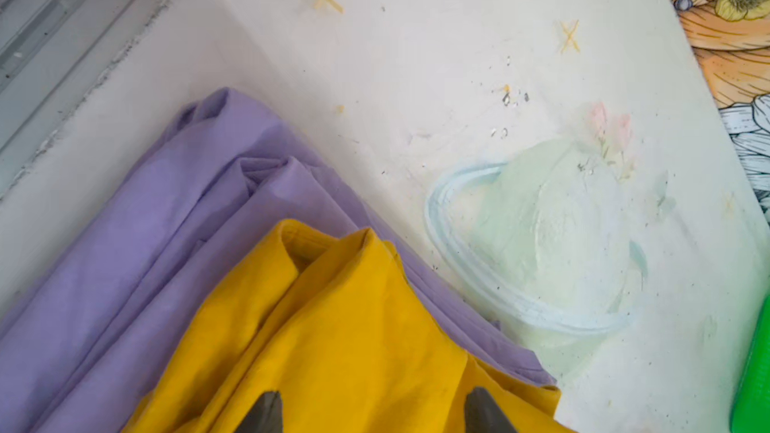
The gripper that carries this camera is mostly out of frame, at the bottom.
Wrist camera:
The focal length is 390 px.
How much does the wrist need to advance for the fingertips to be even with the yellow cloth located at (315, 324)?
4.3 centimetres
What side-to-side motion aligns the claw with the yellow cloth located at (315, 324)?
2.0 centimetres to the left
